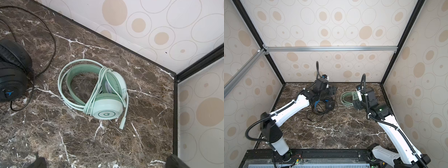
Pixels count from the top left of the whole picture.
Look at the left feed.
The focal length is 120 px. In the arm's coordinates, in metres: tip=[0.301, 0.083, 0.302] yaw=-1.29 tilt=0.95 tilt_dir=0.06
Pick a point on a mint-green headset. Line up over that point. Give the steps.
Mint-green headset: at (107, 109)
Going straight down, the gripper lands at: (76, 157)
Error right in the image ≈ 0.066 m
Error up in the image ≈ 0.111 m
Image right, in the arm's axes = (cos(yaw), sin(yaw)) = (cos(-1.29), sin(-1.29)) = (0.277, -0.961)
Image up, in the arm's axes = (-sin(yaw), cos(yaw)) = (0.961, 0.277)
Move = error right × image right + error up × image up = 0.066 × (0.277, -0.961) + 0.111 × (0.961, 0.277) = (0.125, -0.033) m
Target = tip + move = (0.301, 0.083) + (0.125, -0.033) = (0.426, 0.050) m
Length of the move = √(0.125² + (-0.033)²) = 0.129 m
Lined up before moving (within 0.02 m)? 0.129 ≥ 0.02, so no
